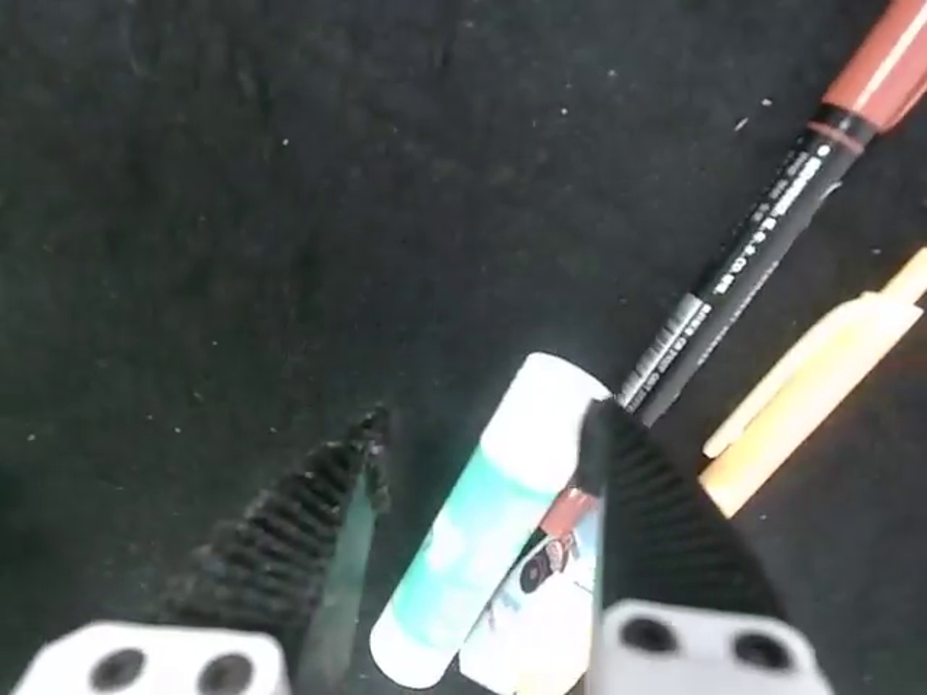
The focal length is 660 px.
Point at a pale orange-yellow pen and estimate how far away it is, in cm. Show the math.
Location: (811, 384)
Edges: (791, 348), (844, 398)
Span in pixels = sqrt((844 - 791)^2 + (398 - 348)^2) = 73 px
True span ≈ 1.5 cm
Depth = focal length * true span / span in pixels = 660 * 1.5 / 73 = 13.6 cm
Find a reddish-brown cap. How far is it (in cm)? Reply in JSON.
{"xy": [881, 70], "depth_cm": 11.2}
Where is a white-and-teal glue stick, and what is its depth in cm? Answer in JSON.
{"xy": [478, 550], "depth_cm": 14.0}
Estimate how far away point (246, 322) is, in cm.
13.8
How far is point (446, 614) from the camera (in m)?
0.146
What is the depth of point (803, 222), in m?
0.123
